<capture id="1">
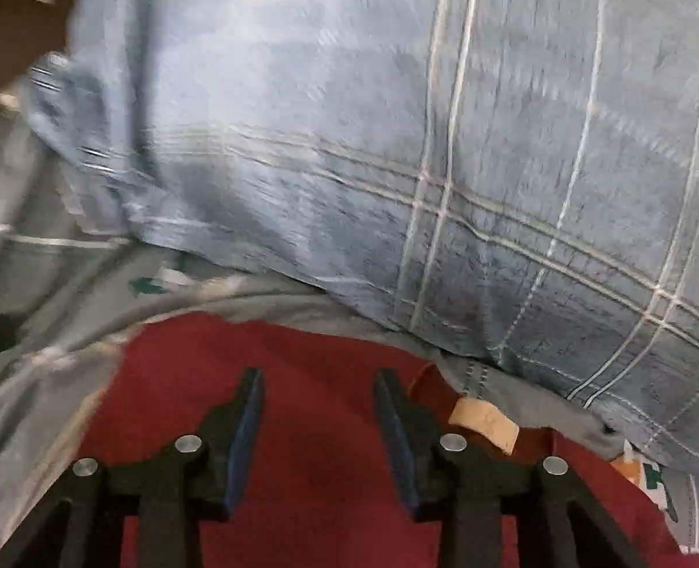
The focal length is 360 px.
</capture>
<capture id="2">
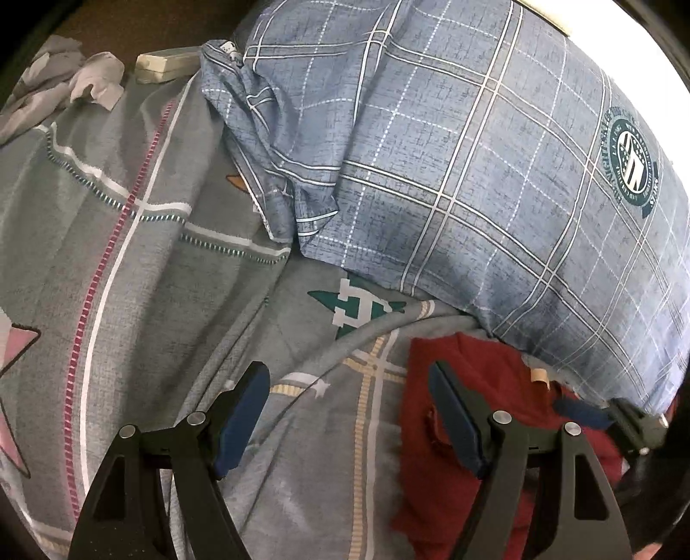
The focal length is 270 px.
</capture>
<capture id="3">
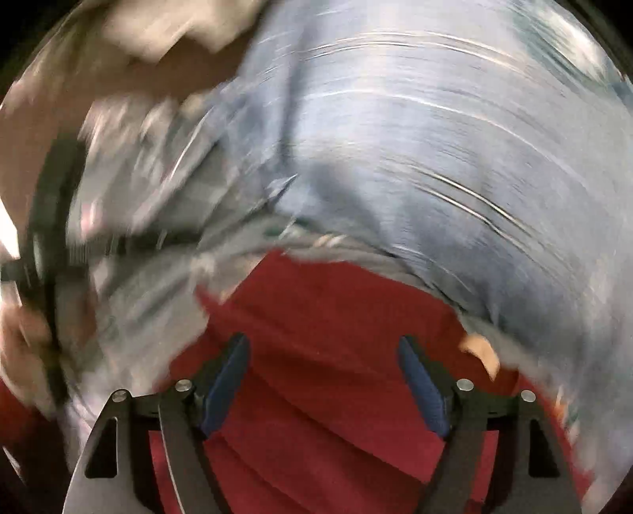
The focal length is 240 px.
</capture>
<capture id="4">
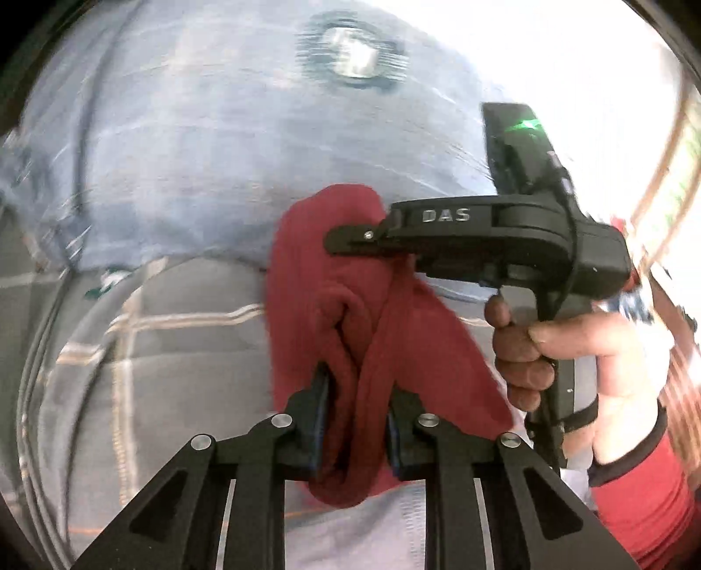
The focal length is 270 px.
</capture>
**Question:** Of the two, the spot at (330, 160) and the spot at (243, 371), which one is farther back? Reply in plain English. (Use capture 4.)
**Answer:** The spot at (330, 160) is further.

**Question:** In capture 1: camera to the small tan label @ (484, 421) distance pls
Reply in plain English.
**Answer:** Estimated at 18.3 cm.

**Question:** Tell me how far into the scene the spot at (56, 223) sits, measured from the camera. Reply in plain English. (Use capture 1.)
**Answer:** 24.4 cm from the camera.

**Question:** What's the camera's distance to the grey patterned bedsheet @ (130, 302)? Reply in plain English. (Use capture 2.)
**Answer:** 10.7 cm, roughly.

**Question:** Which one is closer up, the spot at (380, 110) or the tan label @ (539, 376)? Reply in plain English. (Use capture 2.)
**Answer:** The spot at (380, 110) is the nearer one.

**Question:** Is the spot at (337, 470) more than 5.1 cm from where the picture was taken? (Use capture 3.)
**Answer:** yes

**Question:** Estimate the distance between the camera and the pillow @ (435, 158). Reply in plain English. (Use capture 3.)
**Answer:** Maybe 18.6 cm.

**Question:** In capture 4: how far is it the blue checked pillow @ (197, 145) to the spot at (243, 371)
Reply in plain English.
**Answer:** My estimate is 26.1 cm.

